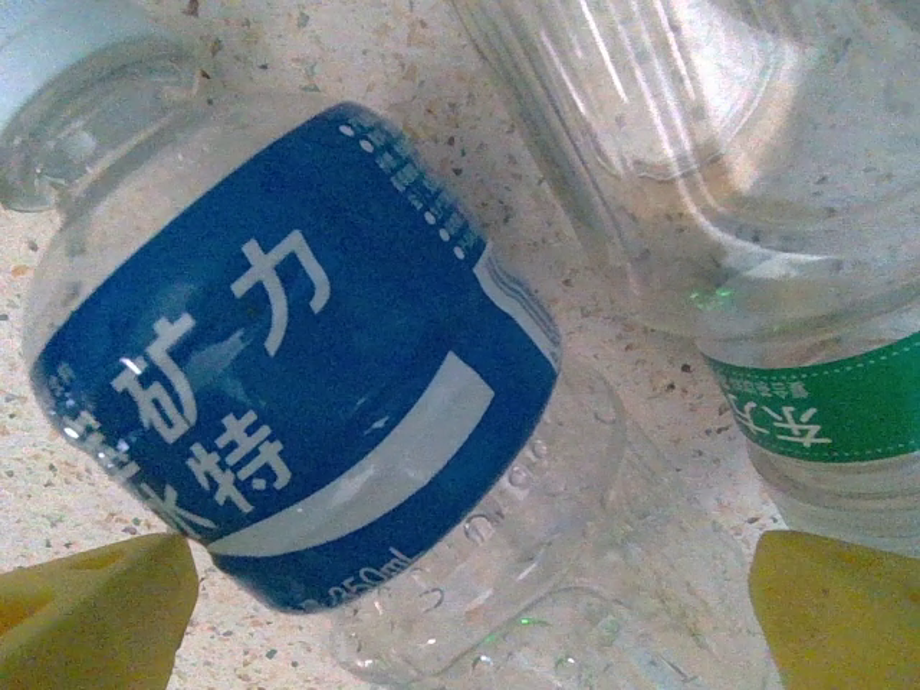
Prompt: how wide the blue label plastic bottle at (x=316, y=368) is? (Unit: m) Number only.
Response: 0.053

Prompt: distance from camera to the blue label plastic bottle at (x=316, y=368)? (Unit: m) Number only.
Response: 0.059

